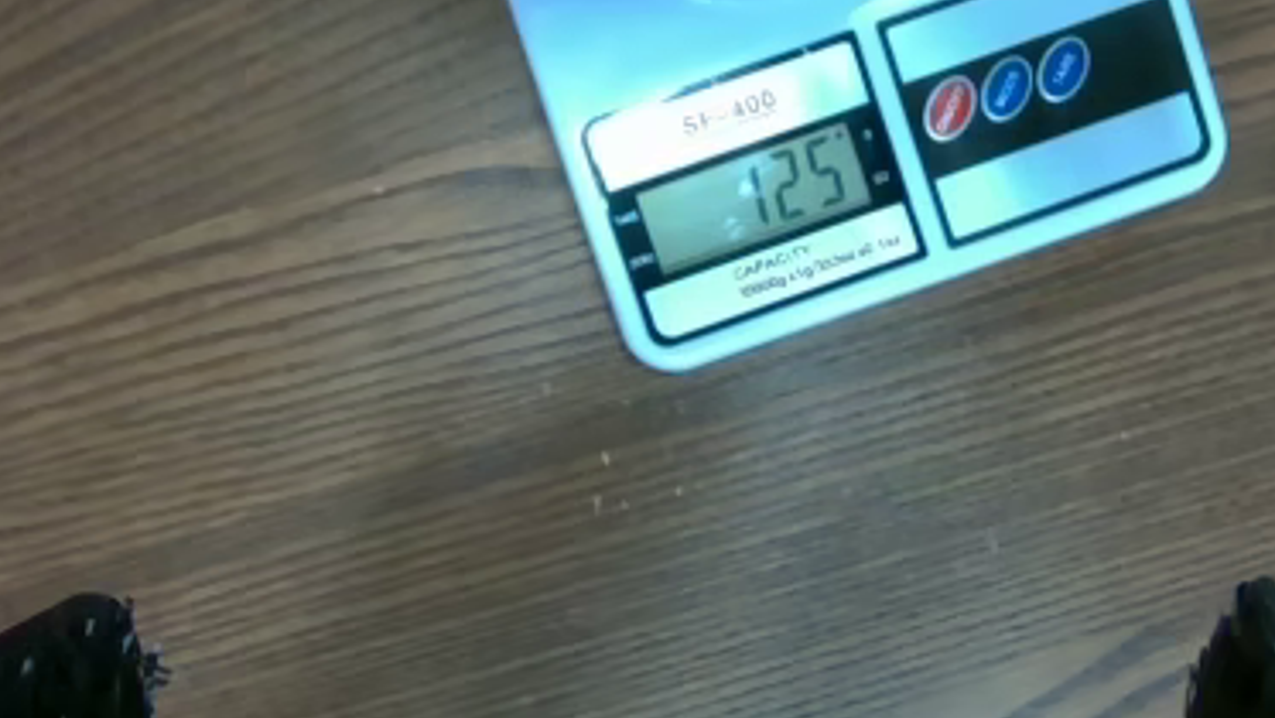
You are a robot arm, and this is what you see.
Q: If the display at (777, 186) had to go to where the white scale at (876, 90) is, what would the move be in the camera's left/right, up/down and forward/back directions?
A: right: 2.3 cm / up: 2.2 cm / back: 0.0 cm
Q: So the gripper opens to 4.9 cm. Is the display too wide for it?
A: no
